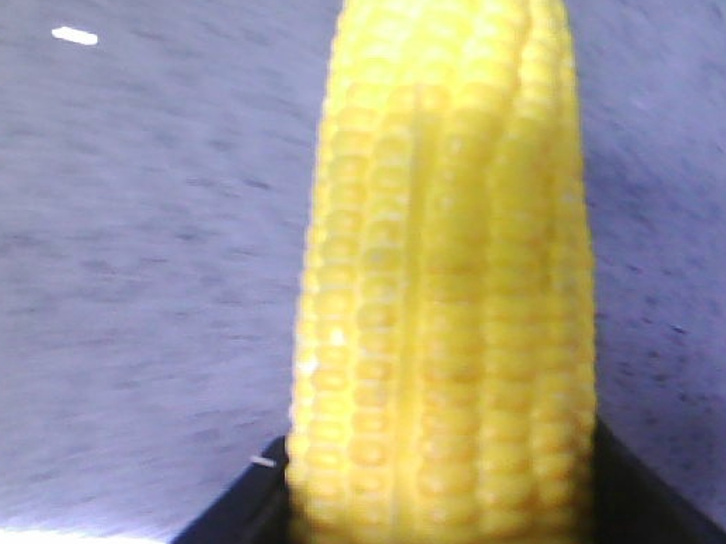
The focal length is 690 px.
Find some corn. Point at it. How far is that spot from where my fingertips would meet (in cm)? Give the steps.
Where the fingertips would meet: at (447, 485), depth ≈ 11.7 cm
Corn: at (448, 298), depth ≈ 9.6 cm
Ahead = object depth - fingertip depth = 9.6 - 11.7 = -2.1 cm
Right of the fingertips ≈ 0.0 cm
Down from the fingertips ≈ -3.2 cm
Straight-line distance = √(ahead² + right² + down²) = √((-2.1)² + 0.0² + (-3.2)²) = 3.8 cm
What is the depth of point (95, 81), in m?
0.205
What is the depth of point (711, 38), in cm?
22.6
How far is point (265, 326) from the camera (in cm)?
19.9
